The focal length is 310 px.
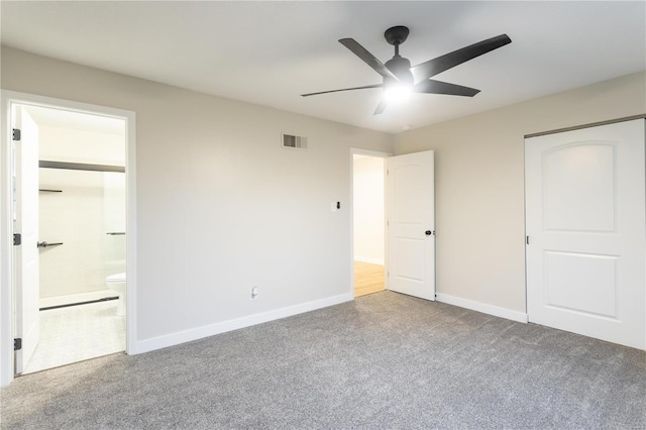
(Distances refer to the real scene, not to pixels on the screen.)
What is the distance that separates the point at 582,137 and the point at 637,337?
6.34 feet

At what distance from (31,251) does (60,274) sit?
6.32 ft

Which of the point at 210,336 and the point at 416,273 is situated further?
the point at 416,273

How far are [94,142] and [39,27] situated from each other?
289 centimetres

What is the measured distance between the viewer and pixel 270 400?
81.9 inches

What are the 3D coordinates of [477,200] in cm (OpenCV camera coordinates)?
(198, -19, 390)

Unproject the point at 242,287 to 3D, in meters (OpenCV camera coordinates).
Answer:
(-0.89, 0.80, 3.40)

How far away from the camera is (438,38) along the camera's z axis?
216 cm

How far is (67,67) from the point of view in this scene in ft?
8.16

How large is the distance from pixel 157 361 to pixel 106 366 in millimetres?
395

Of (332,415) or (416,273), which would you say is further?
(416,273)

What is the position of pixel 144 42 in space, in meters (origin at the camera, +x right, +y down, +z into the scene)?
(-1.29, -1.25, 2.21)

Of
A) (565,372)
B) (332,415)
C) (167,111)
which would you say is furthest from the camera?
(167,111)

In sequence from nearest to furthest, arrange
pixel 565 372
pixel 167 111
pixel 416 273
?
pixel 565 372
pixel 167 111
pixel 416 273

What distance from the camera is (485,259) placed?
3838 mm

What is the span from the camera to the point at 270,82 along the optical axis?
9.52ft

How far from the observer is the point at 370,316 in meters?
3.69

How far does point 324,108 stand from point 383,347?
2687 mm

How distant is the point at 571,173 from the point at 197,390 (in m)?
3.97

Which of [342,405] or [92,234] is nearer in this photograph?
[342,405]

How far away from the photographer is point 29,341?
264cm

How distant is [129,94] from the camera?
276 centimetres

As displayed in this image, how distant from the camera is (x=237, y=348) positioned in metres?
2.85
